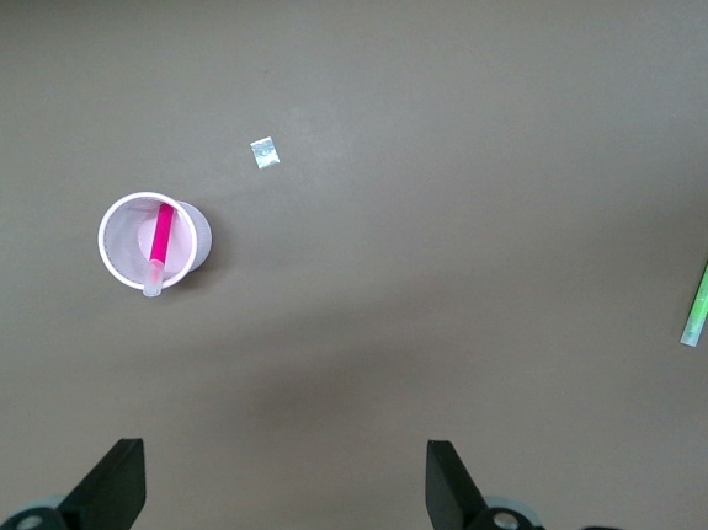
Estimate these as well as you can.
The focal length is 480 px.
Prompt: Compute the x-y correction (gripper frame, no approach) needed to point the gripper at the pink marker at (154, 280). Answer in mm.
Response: Aligning the claw with the pink marker at (154, 280) in the gripper frame takes 139 mm left and 29 mm up.

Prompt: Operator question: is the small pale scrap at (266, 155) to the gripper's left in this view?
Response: Yes.

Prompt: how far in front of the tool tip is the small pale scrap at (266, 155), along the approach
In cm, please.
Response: Around 37.4 cm to go.

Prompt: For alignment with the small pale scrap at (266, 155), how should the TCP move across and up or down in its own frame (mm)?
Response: Move the gripper 47 mm left and 157 mm up.

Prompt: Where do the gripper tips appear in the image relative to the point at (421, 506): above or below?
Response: The gripper tips appear above the point at (421, 506) in the image.

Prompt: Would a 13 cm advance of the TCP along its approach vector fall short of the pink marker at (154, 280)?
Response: Yes.

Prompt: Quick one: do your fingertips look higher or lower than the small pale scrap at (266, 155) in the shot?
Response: The fingertips are lower in the shot.

